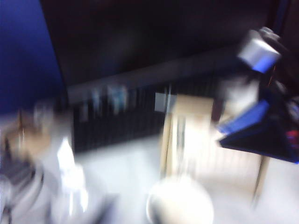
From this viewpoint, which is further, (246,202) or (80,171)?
(246,202)

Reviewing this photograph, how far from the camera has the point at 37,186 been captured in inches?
17.77

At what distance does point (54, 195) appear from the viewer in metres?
0.434

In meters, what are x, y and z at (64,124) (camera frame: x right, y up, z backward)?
(-0.252, -0.033, -0.602)

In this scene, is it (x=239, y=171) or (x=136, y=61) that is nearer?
(x=239, y=171)

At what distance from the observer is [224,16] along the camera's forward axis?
0.548 meters

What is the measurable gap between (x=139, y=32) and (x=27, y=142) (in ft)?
1.222

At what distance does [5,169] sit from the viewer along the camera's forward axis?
426 millimetres

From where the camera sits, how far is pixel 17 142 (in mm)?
517

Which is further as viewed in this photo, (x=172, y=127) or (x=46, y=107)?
(x=46, y=107)

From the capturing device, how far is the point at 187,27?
0.515 metres

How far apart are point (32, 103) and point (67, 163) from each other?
0.464 metres

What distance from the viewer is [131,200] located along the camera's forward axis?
1.370 ft

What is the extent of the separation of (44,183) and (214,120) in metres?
0.378

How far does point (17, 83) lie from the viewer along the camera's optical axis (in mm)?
609

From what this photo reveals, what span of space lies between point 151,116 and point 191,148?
20.0 centimetres

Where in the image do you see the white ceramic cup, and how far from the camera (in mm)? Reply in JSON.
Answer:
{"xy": [180, 203], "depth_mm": 410}

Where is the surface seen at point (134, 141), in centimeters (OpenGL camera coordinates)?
(-4.9, -7.1, -52.6)
